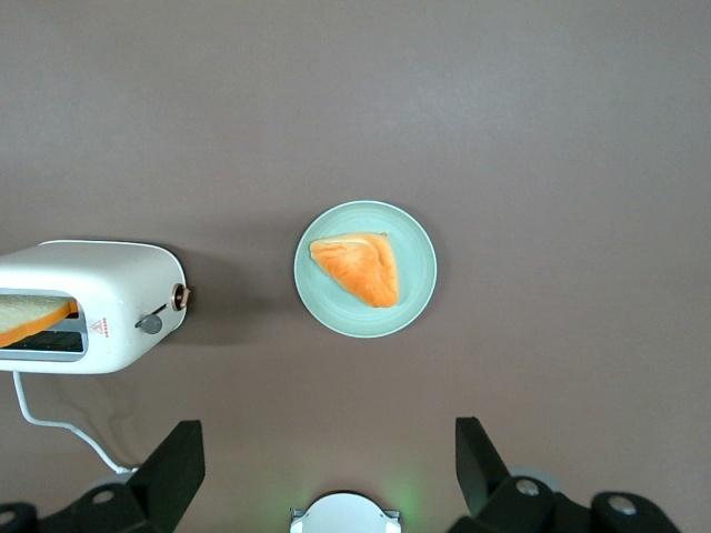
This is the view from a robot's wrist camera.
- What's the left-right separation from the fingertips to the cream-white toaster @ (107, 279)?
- 28.1 cm left.
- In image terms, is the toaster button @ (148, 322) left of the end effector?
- Yes.
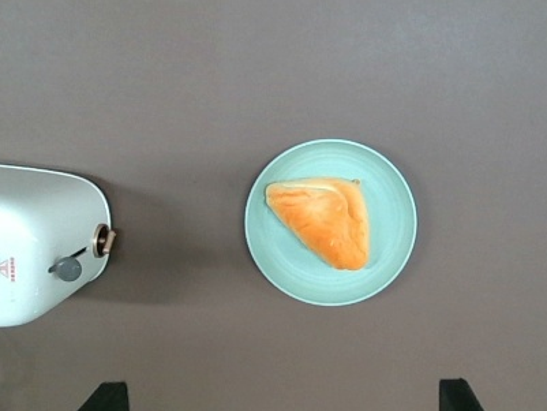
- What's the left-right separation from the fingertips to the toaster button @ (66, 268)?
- 23.8 cm left.
